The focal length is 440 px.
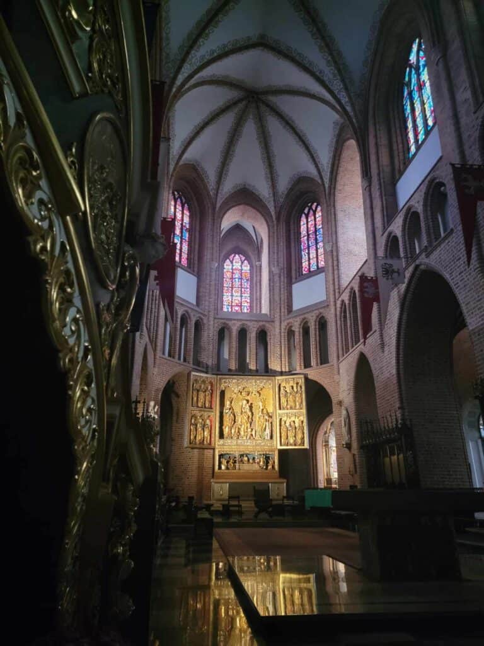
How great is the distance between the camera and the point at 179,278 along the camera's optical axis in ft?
64.4

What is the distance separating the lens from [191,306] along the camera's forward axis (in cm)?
1978

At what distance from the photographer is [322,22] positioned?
1529 centimetres

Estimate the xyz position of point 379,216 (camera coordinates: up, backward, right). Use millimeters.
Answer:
(3392, -13898, 4399)

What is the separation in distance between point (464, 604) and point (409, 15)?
49.1ft

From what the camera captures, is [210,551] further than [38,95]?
Yes

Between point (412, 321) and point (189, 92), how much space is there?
42.0 feet

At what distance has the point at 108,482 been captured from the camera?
6.38 ft

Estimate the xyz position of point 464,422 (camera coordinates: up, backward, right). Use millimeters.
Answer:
(-4617, -20109, 10268)

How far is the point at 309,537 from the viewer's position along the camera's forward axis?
30.4 ft

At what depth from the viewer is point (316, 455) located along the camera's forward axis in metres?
21.4

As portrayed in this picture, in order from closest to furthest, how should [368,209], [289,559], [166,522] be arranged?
[289,559]
[166,522]
[368,209]

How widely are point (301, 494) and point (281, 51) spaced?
17691 millimetres

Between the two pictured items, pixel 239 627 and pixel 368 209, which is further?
pixel 368 209

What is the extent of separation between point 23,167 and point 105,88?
0.82 meters

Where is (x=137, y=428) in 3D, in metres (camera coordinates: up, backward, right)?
(-0.60, -2.47, -0.59)

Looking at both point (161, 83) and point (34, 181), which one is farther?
point (161, 83)

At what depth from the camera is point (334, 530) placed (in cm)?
1082

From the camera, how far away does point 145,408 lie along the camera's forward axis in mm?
13781

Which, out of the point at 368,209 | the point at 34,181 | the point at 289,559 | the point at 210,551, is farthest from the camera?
the point at 368,209

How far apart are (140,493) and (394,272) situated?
995 centimetres

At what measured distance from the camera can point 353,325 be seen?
53.6 ft

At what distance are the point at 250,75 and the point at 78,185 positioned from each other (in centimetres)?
2035
